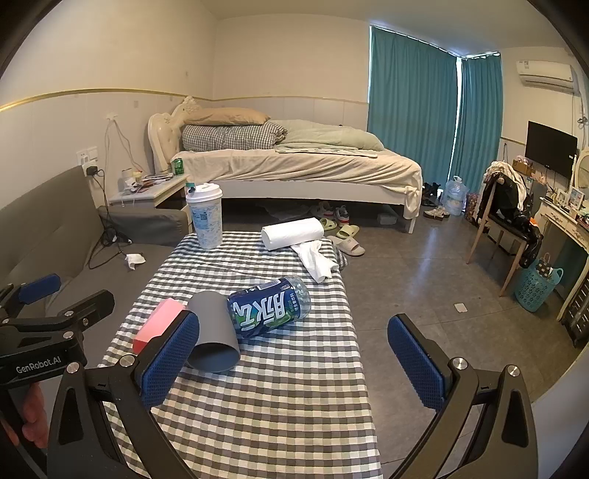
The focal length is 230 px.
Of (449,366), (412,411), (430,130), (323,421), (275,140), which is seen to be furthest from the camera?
(430,130)

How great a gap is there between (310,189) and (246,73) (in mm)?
2150

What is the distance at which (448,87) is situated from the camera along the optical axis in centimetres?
226.4

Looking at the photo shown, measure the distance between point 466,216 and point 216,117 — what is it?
9.765 ft

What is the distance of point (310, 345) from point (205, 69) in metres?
3.137

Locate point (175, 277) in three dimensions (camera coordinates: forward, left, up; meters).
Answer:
(0.428, 0.249, -0.063)

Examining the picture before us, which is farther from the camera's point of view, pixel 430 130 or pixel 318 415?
pixel 430 130

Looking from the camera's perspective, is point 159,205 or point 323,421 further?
point 159,205

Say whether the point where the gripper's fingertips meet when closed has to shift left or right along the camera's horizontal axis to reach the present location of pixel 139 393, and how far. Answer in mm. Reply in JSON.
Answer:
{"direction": "left", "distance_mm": 53}

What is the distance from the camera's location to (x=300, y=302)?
31.7 centimetres

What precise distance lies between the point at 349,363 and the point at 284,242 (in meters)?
0.316

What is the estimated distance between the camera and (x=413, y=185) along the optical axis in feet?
5.109

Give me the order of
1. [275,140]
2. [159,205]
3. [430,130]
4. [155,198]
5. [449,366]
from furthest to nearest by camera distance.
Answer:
[430,130], [275,140], [159,205], [155,198], [449,366]

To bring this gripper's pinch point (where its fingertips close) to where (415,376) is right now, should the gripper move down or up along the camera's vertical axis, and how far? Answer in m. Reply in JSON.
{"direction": "down", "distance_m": 0.019}

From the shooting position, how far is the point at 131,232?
907mm

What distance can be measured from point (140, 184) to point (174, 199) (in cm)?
28.4

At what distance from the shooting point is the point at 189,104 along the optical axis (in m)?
1.805

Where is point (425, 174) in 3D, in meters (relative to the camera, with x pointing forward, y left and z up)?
(3.039, -2.074, 1.147)

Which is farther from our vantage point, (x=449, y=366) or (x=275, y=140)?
(x=275, y=140)

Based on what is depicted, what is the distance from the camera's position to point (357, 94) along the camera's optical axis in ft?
8.145

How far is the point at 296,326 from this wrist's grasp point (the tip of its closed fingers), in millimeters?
230

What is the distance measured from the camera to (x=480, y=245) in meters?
1.664

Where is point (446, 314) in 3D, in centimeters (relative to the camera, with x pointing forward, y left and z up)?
(98.9, -82.3, -36.1)

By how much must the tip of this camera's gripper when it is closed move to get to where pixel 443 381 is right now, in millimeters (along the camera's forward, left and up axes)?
(-72, -52, -11)

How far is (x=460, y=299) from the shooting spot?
107.4 cm

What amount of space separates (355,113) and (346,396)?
3198 mm

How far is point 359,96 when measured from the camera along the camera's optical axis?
2504 mm
